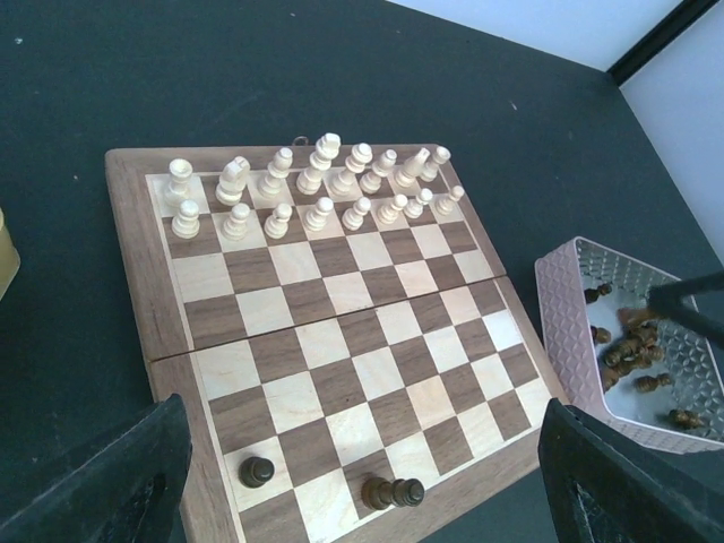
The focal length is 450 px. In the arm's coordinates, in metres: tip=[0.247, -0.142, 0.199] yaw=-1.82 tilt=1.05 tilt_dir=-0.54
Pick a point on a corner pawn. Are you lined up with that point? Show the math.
Corner pawn: at (184, 225)
Where the gripper would land if lowered vertically: (222, 487)
Gap right in the image ≈ -0.048 m
Gap up in the image ≈ 0.140 m
Image right, in the arm's axes = (cos(yaw), sin(yaw)) = (cos(-1.82), sin(-1.82)) = (-0.247, -0.969)
Image up, in the arm's axes = (-sin(yaw), cos(yaw)) = (0.969, -0.247)
Move = gap right · image right + gap up · image up = -0.048 · (-0.247, -0.969) + 0.140 · (0.969, -0.247) = (0.148, 0.012) m
New position = tip + move = (0.247, -0.142) + (0.148, 0.012) = (0.395, -0.130) m
Distance to move = √(0.148² + 0.012²) = 0.148 m
Lined up (within 0.02 m)? 0.148 ≥ 0.02, so no
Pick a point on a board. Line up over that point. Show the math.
Board: at (335, 353)
Where the gripper would land if lowered vertically: (222, 487)
Gap right in the image ≈ 0.058 m
Gap up in the image ≈ 0.081 m
Image right, in the arm's axes = (cos(yaw), sin(yaw)) = (cos(-1.82), sin(-1.82)) = (-0.247, -0.969)
Image up, in the arm's axes = (-sin(yaw), cos(yaw)) = (0.969, -0.247)
Move = gap right · image right + gap up · image up = 0.058 · (-0.247, -0.969) + 0.081 · (0.969, -0.247) = (0.064, -0.076) m
New position = tip + move = (0.247, -0.142) + (0.064, -0.076) = (0.311, -0.218) m
Distance to move = √(0.064² + (-0.076)²) = 0.099 m
Already lined up (within 0.02 m)? 0.099 ≥ 0.02, so no
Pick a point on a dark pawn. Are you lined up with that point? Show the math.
Dark pawn: at (403, 492)
Where the gripper would land if lowered vertically: (222, 487)
Gap right in the image ≈ 0.082 m
Gap up in the image ≈ -0.002 m
Image right, in the arm's axes = (cos(yaw), sin(yaw)) = (cos(-1.82), sin(-1.82)) = (-0.247, -0.969)
Image up, in the arm's axes = (-sin(yaw), cos(yaw)) = (0.969, -0.247)
Move = gap right · image right + gap up · image up = 0.082 · (-0.247, -0.969) + (-0.002) · (0.969, -0.247) = (-0.022, -0.079) m
New position = tip + move = (0.247, -0.142) + (-0.022, -0.079) = (0.225, -0.221) m
Distance to move = √((-0.022)² + (-0.079)²) = 0.082 m
Lined up (within 0.02 m)? 0.082 ≥ 0.02, so no
